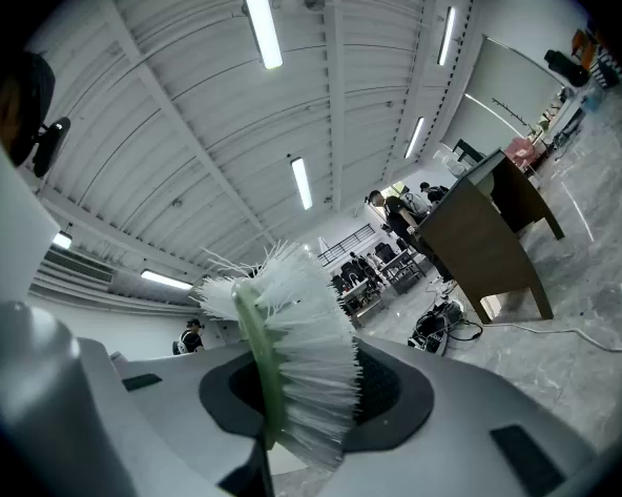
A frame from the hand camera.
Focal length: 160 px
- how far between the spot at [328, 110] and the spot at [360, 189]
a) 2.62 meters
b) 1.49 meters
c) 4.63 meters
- a
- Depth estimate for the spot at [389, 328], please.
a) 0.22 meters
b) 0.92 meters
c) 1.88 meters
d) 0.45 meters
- c
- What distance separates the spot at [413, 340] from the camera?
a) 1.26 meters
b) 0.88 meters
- b
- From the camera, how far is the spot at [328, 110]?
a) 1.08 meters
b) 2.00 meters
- b
